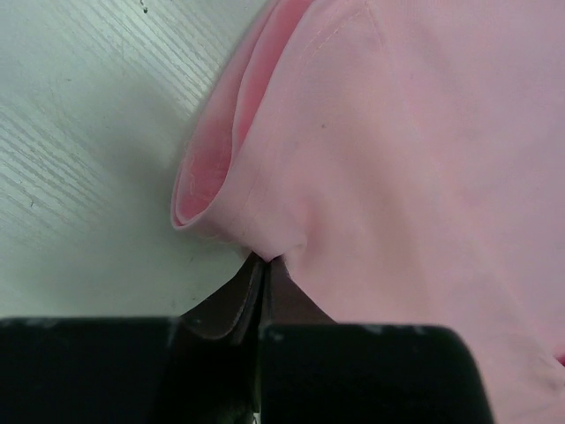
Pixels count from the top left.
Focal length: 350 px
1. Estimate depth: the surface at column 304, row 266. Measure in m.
About 0.171 metres.
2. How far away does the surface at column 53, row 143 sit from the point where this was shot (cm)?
Maybe 12.0 centimetres.
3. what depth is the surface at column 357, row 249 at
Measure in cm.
18.0 centimetres from the camera.
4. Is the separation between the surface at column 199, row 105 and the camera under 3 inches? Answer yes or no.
no
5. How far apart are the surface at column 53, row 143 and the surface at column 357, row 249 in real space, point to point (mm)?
approx 140 millimetres
